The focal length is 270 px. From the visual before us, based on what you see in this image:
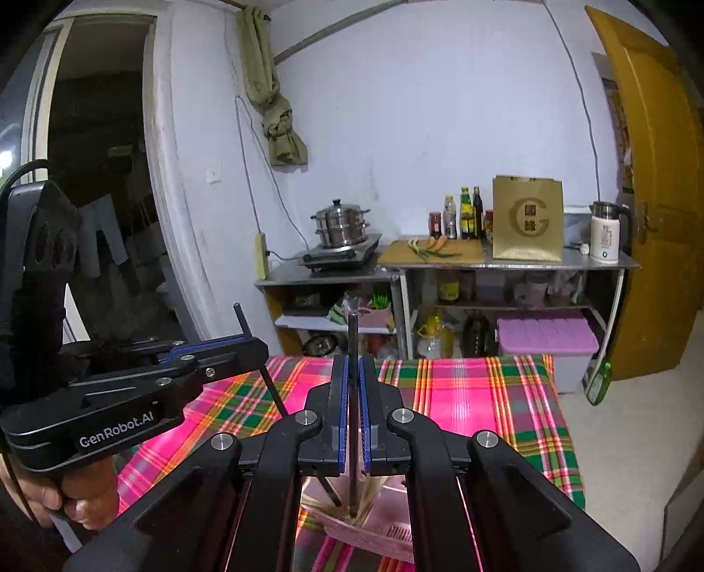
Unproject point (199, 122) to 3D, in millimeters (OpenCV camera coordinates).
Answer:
(-684, -785, 898)

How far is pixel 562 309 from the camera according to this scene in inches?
42.56

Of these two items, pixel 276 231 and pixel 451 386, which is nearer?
pixel 451 386

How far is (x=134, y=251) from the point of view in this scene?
2308mm

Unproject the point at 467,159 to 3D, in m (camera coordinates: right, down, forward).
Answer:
(0.595, -0.686, 1.157)

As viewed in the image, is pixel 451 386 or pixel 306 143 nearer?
pixel 451 386

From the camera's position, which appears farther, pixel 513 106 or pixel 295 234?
pixel 295 234

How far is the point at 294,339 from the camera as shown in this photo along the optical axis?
1.598 meters

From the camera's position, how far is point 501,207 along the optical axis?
2.746 feet

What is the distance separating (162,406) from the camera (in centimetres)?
7.5

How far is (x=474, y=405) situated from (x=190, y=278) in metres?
1.166

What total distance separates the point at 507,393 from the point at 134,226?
126.06 inches

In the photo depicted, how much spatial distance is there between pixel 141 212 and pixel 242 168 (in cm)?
193.6

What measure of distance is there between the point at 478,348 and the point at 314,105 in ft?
5.614

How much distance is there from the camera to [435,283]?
4.468 ft

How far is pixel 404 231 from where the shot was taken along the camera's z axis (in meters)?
1.446

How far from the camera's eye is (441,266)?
979mm

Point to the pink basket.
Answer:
(373, 535)
